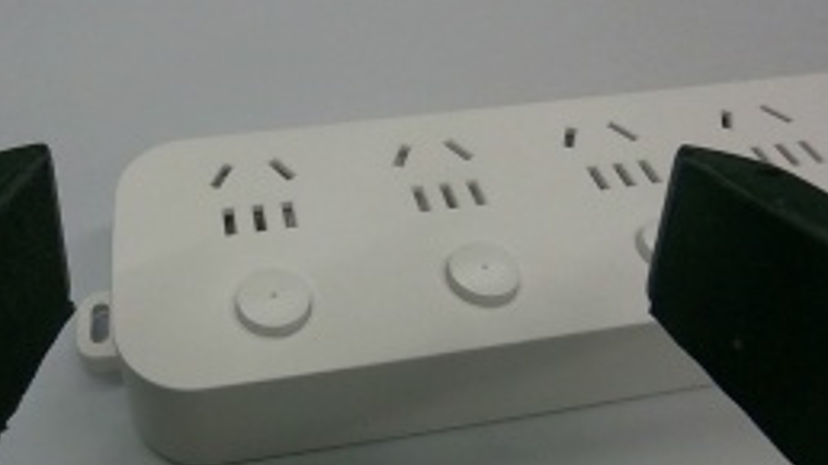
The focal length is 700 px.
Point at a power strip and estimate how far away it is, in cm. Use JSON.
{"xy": [380, 270], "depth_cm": 14.2}
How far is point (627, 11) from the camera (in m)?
0.27
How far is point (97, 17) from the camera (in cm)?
26.9
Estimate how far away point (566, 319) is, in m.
0.13
